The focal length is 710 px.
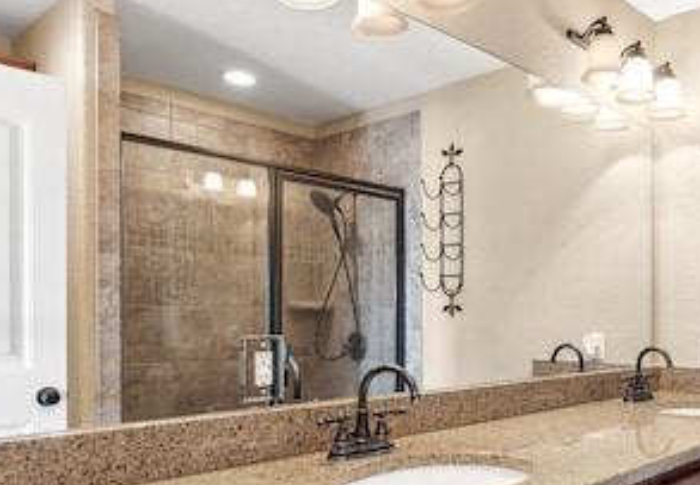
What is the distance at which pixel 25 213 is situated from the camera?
1.28m

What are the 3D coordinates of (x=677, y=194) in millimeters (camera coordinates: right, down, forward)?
(1289, -193, 2627)

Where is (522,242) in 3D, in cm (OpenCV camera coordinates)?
(56, 0, 222)

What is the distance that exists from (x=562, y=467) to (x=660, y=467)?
225mm

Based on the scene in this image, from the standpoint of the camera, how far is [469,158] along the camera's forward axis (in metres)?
2.08

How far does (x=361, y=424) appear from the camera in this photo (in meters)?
1.53

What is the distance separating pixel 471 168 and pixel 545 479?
1.06 meters

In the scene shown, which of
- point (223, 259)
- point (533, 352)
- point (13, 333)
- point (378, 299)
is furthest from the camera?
point (533, 352)

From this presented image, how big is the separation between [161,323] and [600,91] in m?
1.85

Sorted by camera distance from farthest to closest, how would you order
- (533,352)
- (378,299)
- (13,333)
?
(533,352) > (378,299) > (13,333)

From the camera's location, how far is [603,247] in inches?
97.8

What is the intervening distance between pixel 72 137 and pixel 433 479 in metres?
0.96

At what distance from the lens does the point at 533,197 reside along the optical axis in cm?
228

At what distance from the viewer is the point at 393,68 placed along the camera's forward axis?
190cm

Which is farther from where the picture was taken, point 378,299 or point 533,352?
point 533,352

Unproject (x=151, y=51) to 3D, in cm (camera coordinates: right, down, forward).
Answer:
(-35, -35, 147)

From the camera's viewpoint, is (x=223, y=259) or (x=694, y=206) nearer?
(x=223, y=259)

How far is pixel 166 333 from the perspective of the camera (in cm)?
142

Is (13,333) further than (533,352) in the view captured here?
No

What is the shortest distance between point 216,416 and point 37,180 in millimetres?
522

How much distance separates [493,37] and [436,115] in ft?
1.22

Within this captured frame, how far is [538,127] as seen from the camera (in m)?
2.31

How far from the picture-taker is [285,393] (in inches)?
61.0
